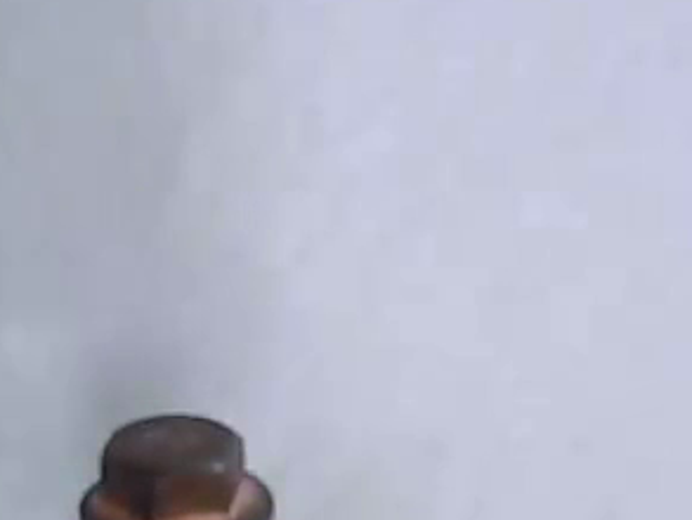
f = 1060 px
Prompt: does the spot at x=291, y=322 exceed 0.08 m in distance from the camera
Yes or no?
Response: yes

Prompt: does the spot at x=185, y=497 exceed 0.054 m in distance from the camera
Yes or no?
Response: yes

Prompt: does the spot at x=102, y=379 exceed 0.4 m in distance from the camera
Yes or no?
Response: no

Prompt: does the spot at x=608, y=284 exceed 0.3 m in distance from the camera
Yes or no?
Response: no

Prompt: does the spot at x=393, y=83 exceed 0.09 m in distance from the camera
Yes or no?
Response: yes

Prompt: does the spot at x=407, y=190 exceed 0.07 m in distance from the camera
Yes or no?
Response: yes

